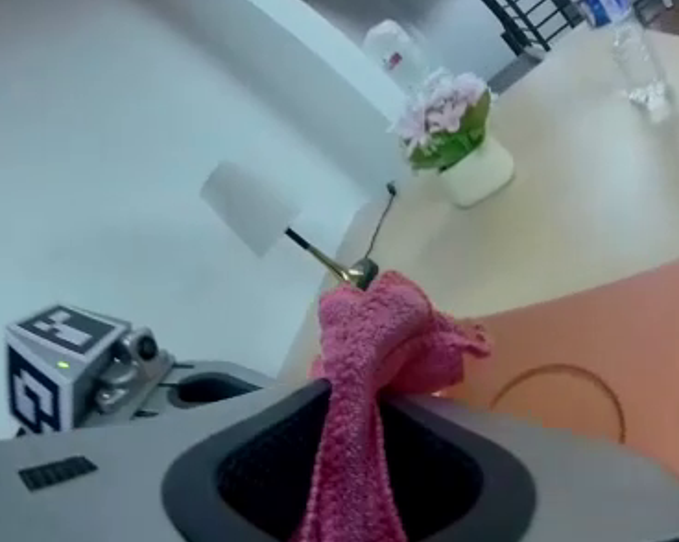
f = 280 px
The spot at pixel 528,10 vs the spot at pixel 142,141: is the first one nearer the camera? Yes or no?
No
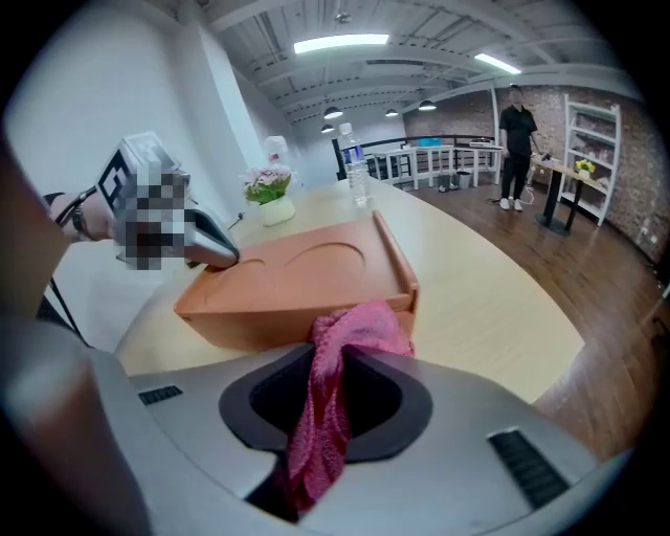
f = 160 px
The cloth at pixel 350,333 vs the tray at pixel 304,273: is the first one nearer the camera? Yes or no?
Yes
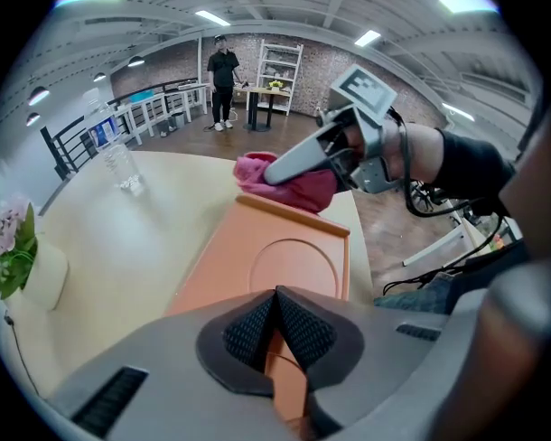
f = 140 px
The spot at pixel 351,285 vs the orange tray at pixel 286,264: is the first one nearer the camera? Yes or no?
No
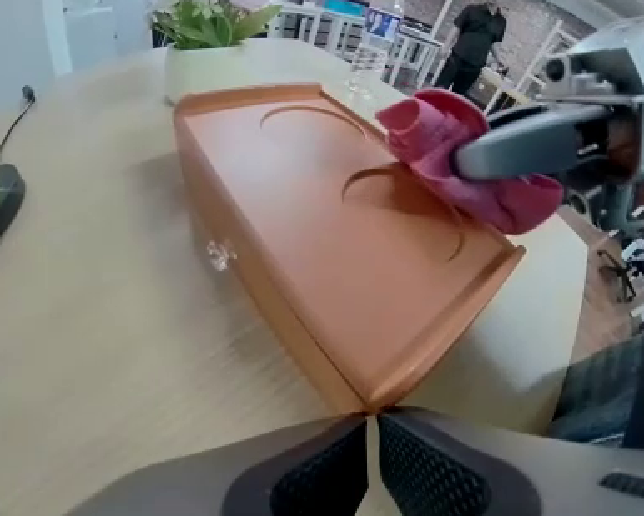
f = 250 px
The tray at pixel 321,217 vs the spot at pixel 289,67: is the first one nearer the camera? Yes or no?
Yes
